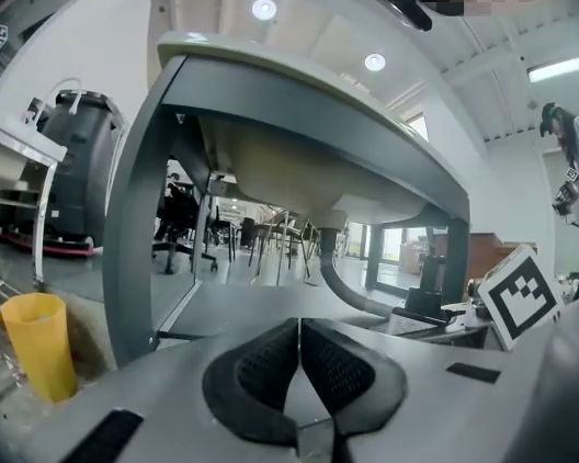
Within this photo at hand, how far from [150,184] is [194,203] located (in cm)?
94.6

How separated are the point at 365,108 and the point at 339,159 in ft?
0.258

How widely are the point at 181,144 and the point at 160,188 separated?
3.21 inches

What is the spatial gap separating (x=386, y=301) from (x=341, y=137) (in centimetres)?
46.7

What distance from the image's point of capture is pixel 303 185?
274 millimetres

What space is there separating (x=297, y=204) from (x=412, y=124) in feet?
18.381

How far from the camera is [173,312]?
0.750 ft

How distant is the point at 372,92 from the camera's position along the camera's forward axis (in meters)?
3.908

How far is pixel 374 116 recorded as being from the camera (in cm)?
18.5

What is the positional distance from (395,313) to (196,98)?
0.310 m

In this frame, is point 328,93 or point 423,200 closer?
point 328,93

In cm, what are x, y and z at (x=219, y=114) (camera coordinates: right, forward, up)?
(-6.6, 13.2, 10.9)

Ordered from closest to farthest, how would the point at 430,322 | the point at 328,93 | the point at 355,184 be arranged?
the point at 430,322, the point at 328,93, the point at 355,184

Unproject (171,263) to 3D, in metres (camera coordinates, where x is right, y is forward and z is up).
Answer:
(-0.743, 0.915, -0.198)

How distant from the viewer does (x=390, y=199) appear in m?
0.291

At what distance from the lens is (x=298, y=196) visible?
31.3 centimetres

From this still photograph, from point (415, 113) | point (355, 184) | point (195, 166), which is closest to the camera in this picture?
point (355, 184)

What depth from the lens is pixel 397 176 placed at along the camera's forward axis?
0.204m

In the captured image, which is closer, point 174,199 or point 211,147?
point 211,147

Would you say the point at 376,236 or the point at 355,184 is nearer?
the point at 355,184

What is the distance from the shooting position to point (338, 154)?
176mm

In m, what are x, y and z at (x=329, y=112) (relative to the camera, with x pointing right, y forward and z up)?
(0.044, 0.165, 0.137)

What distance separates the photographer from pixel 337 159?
0.214 metres
